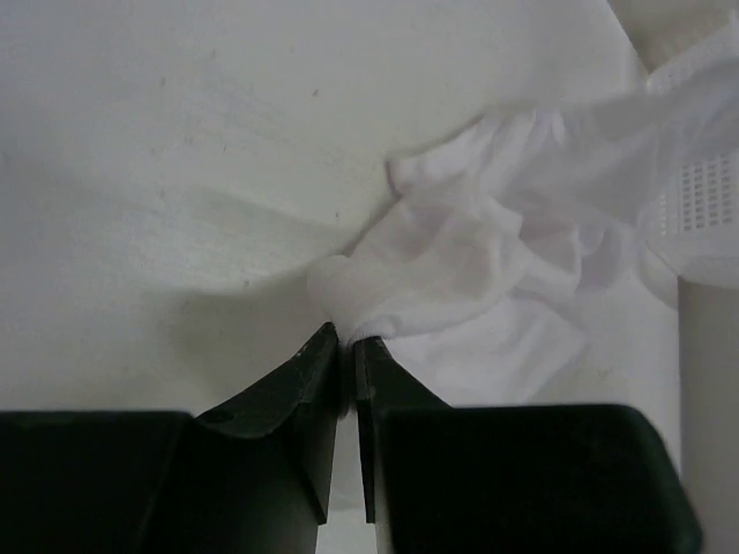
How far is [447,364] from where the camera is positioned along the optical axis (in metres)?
0.275

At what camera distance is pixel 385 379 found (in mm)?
94

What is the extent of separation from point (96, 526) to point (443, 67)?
1.109 feet

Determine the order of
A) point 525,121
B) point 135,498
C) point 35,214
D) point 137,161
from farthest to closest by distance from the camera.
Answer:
point 525,121
point 137,161
point 35,214
point 135,498

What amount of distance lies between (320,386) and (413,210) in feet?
0.589

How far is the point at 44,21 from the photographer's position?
15.6 centimetres

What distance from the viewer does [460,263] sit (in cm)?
25.3

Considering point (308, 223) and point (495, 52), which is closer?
point (308, 223)

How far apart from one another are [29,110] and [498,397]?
30.0cm

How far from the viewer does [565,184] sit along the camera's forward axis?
339 mm

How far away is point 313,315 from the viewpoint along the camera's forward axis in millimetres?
224

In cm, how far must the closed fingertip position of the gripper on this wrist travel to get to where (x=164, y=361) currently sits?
7.8

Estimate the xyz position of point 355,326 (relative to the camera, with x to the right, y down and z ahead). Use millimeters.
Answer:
(-2, 13, 143)

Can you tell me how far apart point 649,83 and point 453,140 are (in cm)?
52.5

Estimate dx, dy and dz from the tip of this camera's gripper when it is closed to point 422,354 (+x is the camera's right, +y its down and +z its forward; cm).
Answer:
(4.0, 2.4, 10.9)

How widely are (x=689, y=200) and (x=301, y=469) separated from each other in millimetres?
658

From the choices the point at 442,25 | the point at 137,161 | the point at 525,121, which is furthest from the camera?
the point at 525,121

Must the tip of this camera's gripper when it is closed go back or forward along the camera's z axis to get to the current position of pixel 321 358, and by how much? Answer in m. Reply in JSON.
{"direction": "back", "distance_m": 0.040}

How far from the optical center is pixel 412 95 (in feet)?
0.945

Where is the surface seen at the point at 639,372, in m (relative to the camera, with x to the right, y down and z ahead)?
(0.341, 0.109, 0.546)

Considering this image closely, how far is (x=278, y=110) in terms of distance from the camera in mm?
219

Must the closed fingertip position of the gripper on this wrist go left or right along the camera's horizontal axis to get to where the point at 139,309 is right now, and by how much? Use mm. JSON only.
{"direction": "left", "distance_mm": 80}

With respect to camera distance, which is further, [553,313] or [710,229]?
[710,229]

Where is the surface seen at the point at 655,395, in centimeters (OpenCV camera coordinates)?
(38.7, 14.7, 58.6)

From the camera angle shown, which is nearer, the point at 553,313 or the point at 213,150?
the point at 213,150

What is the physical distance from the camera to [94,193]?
0.163m
